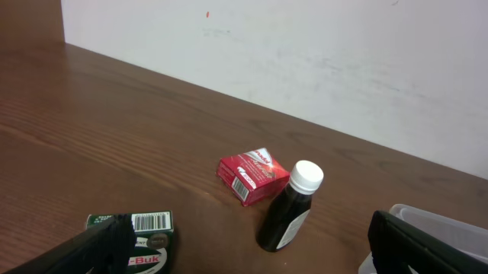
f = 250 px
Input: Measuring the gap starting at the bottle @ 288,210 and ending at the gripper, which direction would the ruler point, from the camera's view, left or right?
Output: left
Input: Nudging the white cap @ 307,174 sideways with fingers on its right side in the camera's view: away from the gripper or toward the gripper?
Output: toward the gripper
